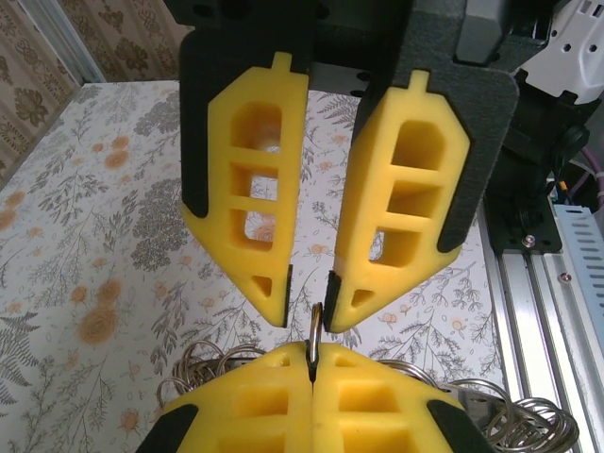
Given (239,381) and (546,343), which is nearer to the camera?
(239,381)

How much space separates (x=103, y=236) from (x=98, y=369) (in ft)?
0.601

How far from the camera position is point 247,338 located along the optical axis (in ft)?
1.277

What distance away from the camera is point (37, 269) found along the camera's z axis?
1.562 ft

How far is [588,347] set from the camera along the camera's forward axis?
34.5 centimetres

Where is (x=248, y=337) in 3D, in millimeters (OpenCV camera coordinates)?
(-60, 117, 390)

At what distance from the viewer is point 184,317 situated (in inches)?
16.21

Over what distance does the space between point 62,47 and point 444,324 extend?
32.81 inches

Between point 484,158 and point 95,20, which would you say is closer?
point 484,158

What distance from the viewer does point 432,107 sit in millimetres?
75

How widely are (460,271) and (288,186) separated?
37.3cm

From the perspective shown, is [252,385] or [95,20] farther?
[95,20]

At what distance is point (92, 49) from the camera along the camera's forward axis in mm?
737

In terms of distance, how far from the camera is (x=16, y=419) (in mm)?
368

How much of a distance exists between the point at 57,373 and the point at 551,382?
0.497m

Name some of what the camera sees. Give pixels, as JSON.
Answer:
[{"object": "thin silver keyring", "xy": [316, 328]}]

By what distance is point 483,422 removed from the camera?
0.304 metres

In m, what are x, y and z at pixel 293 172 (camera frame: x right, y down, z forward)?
(-0.003, -0.012, 0.080)
